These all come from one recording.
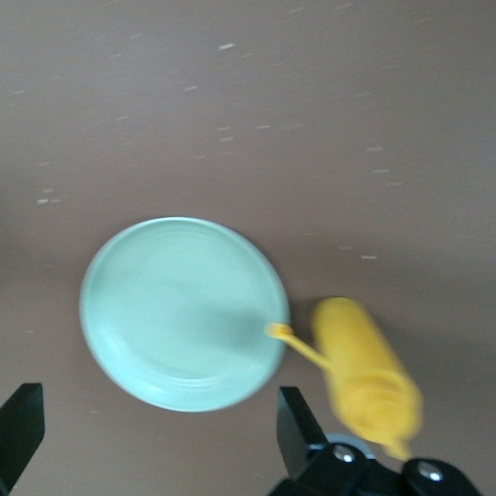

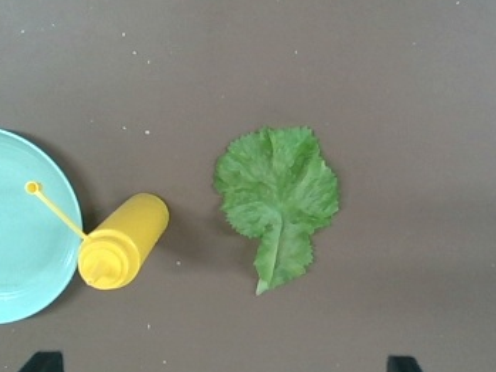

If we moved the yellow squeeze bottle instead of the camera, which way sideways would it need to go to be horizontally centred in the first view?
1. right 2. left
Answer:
2.
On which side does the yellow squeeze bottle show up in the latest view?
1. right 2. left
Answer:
2.
